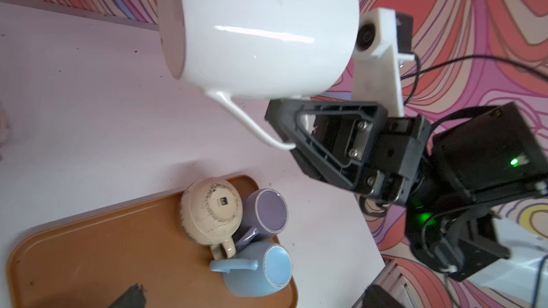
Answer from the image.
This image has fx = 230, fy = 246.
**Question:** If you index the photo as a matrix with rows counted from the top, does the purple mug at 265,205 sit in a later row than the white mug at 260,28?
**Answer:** Yes

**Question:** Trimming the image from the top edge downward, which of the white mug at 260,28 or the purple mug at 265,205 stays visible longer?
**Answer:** The purple mug

